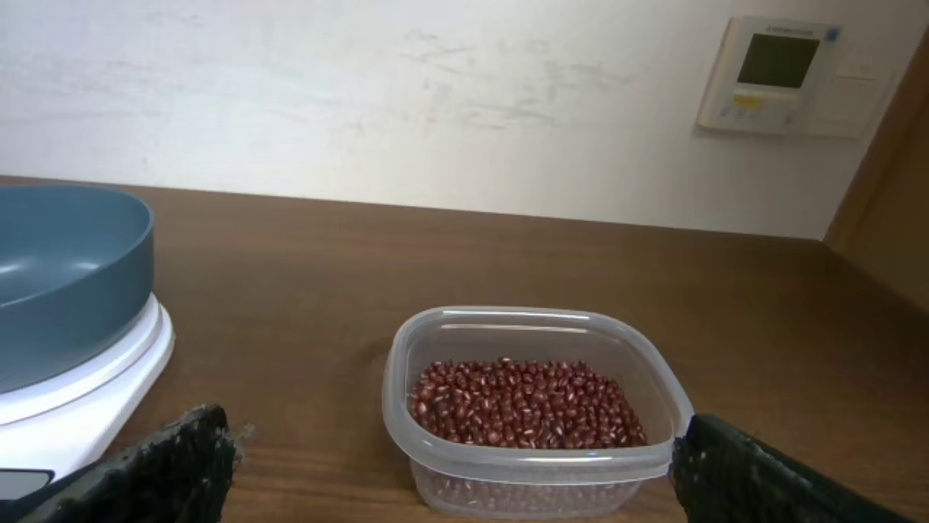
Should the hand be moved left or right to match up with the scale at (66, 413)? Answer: Left
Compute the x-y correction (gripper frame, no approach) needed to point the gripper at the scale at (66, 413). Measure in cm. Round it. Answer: Left by 22 centimeters / down by 12 centimeters
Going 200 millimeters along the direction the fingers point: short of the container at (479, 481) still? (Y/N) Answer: N
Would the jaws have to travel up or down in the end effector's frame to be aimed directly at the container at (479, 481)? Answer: Down
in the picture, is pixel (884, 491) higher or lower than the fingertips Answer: Lower
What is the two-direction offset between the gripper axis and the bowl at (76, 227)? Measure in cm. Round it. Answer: Left by 28 centimeters / down by 5 centimeters
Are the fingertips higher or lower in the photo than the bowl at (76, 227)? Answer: Lower
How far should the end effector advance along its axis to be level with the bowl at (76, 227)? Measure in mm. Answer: 248 millimeters
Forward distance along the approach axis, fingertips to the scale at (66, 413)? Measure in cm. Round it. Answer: 13 centimeters
